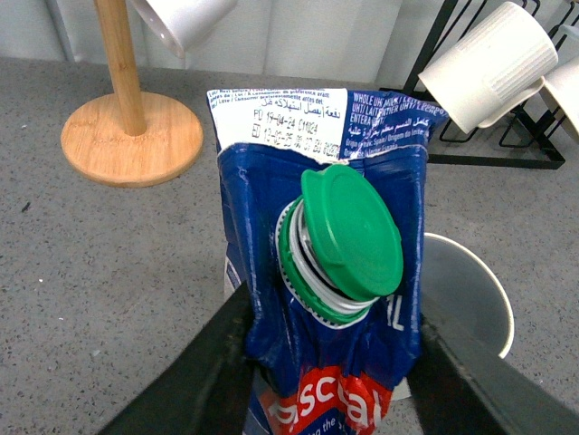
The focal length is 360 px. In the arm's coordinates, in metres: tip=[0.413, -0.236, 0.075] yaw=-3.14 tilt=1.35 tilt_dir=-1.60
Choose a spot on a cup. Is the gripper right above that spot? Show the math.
Cup: pixel (493, 70)
Spot straight below the gripper: (325, 288)
Offset right in the image: about 0.180 m
Offset up in the image: about 0.274 m
Image right, in the arm's axes = (cos(yaw), sin(yaw)) = (cos(-3.14), sin(-3.14)) = (-1.000, -0.002)
Image up, in the arm's axes = (-sin(yaw), cos(yaw)) = (0.002, -1.000)
Move = offset right * image right + offset up * image up = 0.180 * (-1.000, -0.002) + 0.274 * (0.002, -1.000) = (-0.179, -0.274) m
New position = tip + move = (0.413, -0.236) + (-0.179, -0.274) = (0.234, -0.510) m
Length of the move = sqrt((-0.179)^2 + (-0.274)^2) = 0.327 m
Lined up (within 0.02 m)? 0.327 >= 0.02, so no
